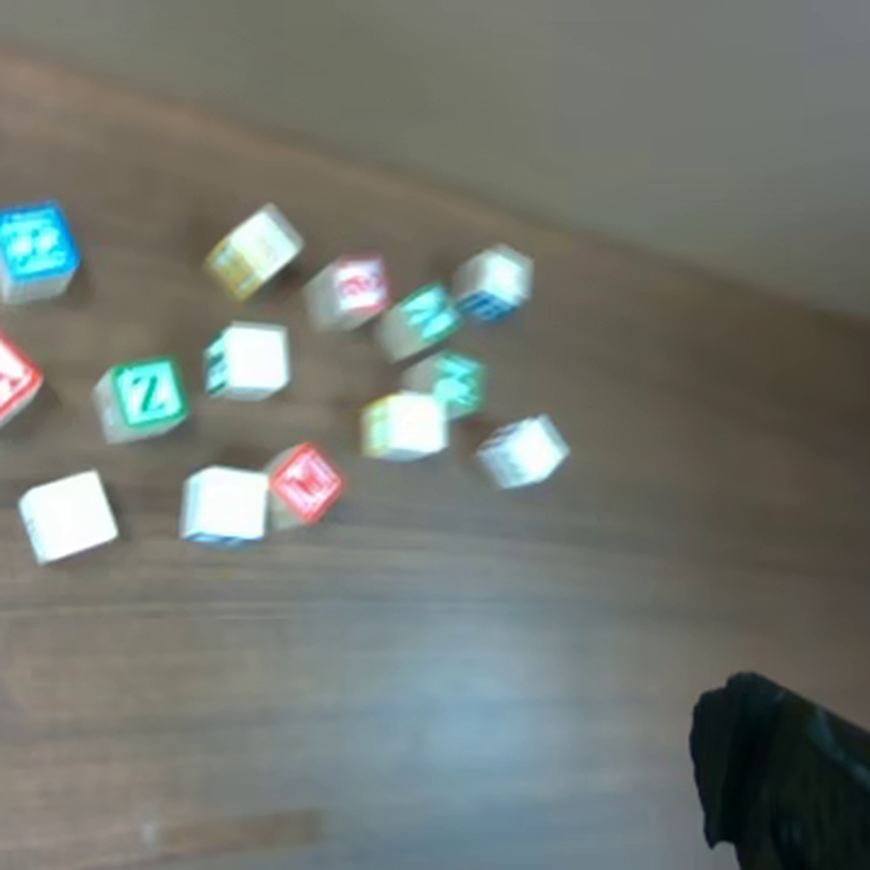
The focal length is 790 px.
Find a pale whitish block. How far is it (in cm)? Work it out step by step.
Pixel: (64, 508)
Edge pixels: (28, 529), (108, 502)
Size in pixels = sqrt((108 - 28)^2 + (529 - 502)^2) = 84 px
Physical size: about 3.4 cm
Depth = focal length * physical size / size in pixels = 790 * 3.4 / 84 = 32.0 cm
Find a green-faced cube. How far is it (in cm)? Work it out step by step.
Pixel: (138, 395)
Edge pixels: (97, 410), (181, 389)
Size in pixels = sqrt((181 - 97)^2 + (410 - 389)^2) = 87 px
Physical size: about 4.0 cm
Depth = focal length * physical size / size in pixels = 790 * 4.0 / 87 = 36.3 cm
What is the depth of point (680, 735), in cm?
50.7
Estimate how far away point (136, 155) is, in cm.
40.7
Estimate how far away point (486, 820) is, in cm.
42.3
